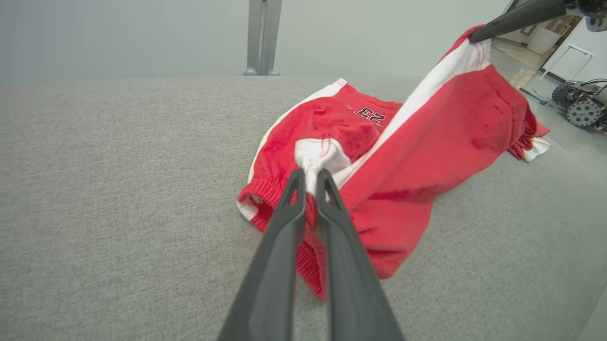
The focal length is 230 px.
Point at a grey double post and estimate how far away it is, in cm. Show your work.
Pixel: (262, 37)
Edge pixels: (247, 37), (277, 38)
Apparent span = √((277 - 247)² + (38 - 37)²) = 30 px
Real span ≈ 8.0 cm
Distance from the camera = focal length × real span / apparent span = 230 × 8.0 / 30 = 61.3 cm
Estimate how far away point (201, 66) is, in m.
0.620
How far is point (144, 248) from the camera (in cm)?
16.2
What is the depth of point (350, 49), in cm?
75.5
